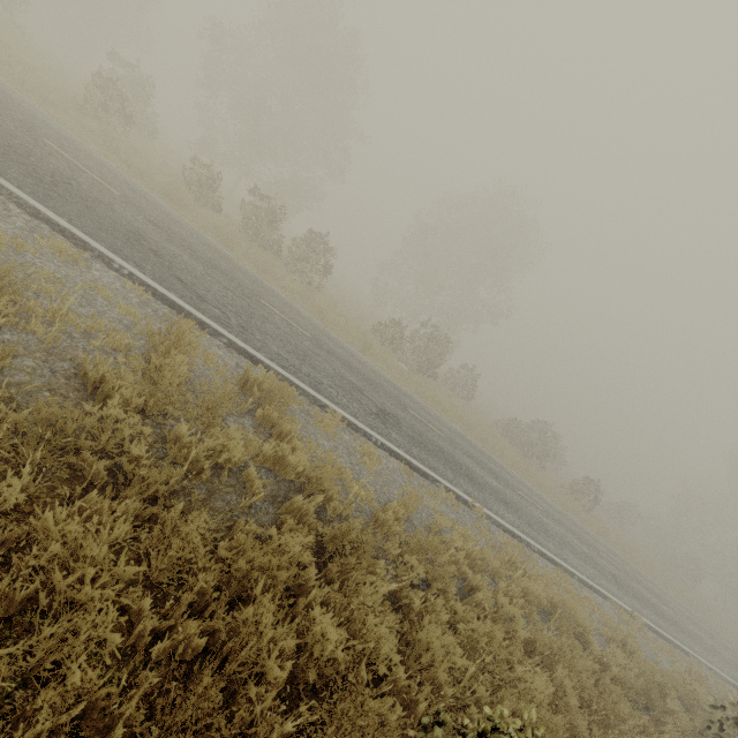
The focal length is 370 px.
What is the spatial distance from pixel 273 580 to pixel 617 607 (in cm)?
1268

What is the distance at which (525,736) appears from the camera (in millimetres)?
2465

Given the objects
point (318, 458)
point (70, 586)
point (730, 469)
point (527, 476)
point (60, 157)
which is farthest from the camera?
point (730, 469)

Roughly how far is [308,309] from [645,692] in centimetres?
1439

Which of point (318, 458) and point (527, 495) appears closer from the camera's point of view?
point (318, 458)

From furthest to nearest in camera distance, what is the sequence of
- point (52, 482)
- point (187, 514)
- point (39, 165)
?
point (39, 165) → point (187, 514) → point (52, 482)

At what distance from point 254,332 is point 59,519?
598 cm

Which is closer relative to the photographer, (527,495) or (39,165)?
(39,165)

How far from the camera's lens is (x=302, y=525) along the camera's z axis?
431 cm

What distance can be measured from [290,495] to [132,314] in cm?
356

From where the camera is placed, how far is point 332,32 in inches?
1098

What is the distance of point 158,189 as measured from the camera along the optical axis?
14164 millimetres

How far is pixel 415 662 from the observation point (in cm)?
400

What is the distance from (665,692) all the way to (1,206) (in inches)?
595

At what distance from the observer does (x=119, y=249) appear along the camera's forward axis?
666cm

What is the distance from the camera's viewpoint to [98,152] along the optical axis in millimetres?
12281

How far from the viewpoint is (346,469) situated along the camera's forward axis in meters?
6.02

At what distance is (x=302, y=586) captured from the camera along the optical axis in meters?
3.74

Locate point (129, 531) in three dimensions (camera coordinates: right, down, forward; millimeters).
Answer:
(-1925, 1303, 2969)

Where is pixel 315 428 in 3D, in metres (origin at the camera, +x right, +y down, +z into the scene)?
(-0.99, 1.10, 6.80)

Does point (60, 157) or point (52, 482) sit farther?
point (60, 157)
